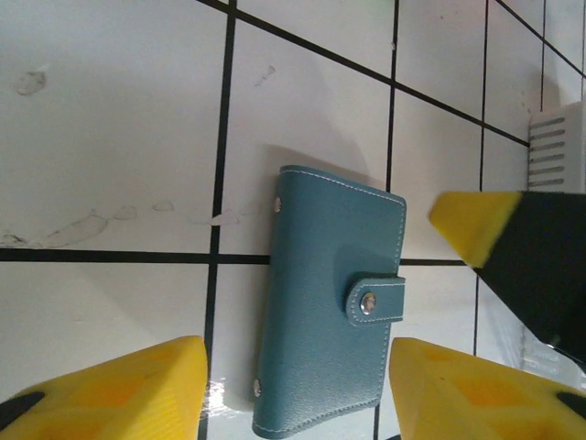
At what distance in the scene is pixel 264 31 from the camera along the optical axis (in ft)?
0.506

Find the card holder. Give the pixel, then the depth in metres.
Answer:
[329,312], 0.156 metres

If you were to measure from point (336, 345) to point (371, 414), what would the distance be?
0.061 m

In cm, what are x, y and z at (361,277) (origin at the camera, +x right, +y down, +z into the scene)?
(3.2, 2.5, 16.5)

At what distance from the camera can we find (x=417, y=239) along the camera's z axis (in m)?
0.214

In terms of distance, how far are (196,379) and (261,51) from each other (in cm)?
13.0

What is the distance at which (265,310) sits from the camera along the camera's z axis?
150 mm

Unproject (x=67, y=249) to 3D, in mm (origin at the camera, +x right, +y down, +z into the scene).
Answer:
(-70, 9, 113)

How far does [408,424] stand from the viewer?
7.7 centimetres

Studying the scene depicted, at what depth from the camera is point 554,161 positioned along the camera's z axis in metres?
0.281

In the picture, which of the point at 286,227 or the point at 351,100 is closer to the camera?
the point at 286,227

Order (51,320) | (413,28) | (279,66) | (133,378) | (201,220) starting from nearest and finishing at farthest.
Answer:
(133,378)
(51,320)
(201,220)
(279,66)
(413,28)

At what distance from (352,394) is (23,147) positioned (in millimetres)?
164

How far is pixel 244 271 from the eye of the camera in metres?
0.149

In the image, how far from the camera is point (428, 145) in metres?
0.221

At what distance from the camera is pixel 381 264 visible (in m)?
0.173

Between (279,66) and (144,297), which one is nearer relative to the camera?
(144,297)

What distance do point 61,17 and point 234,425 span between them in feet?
0.519
